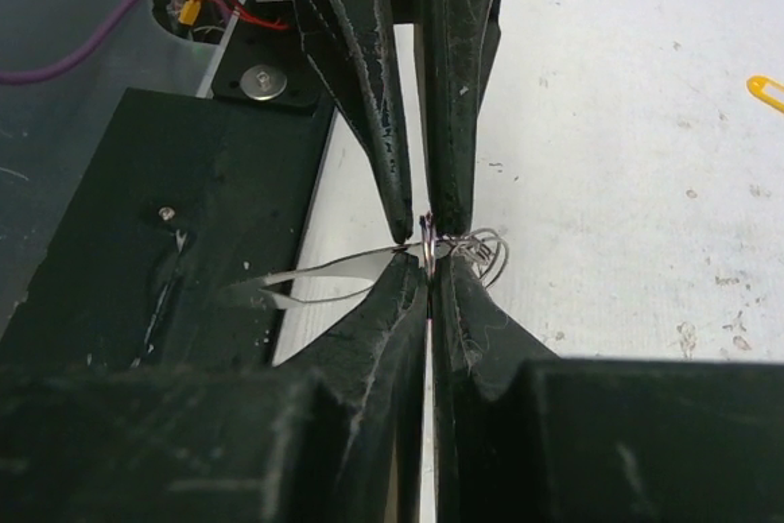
[request] To place a caption next to the yellow tag at pixel (764, 88) inside the gap between the yellow tag at pixel (764, 88) and the gripper, should it sit to the left or right of the yellow tag at pixel (764, 88)?
[reply] left
[request] Relative to the yellow tag at pixel (764, 88), is the camera's pointing error a leftward one?
[reply] yes
